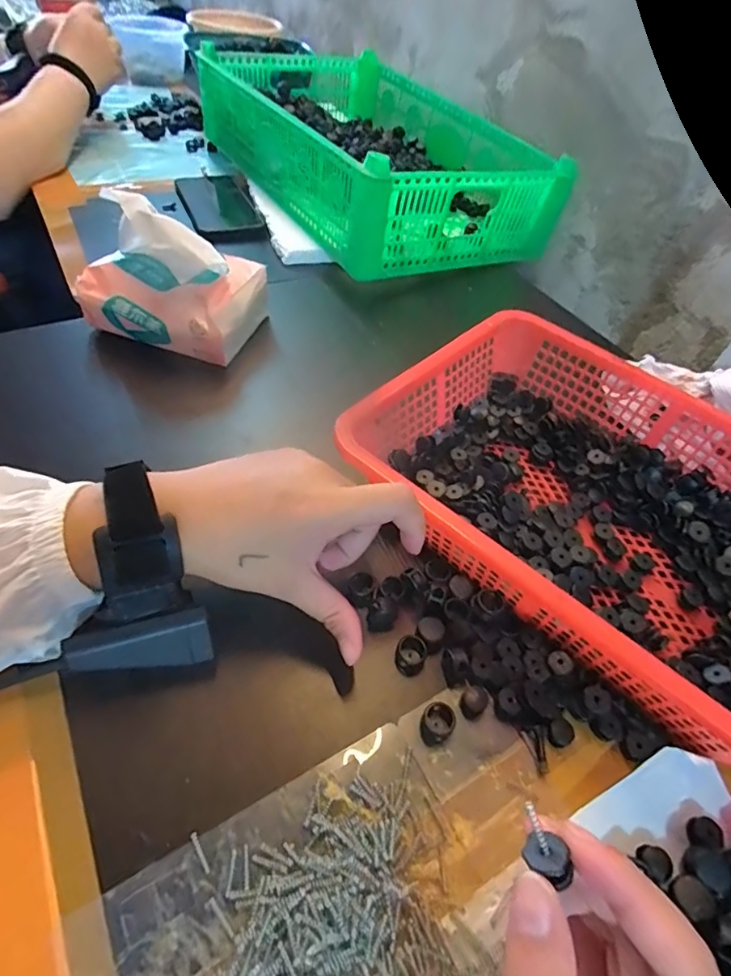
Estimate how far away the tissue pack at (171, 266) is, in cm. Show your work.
Edge pixels: (87, 265), (267, 318)
Physical span ≈ 16.5 cm
Span in the image = √((267 − 87)² + (318 − 265)²) = 188 px
Focal length ≈ 490 px
Distance = focal length × physical span / span in the image = 490 × 16.5 / 188 = 43.0 cm
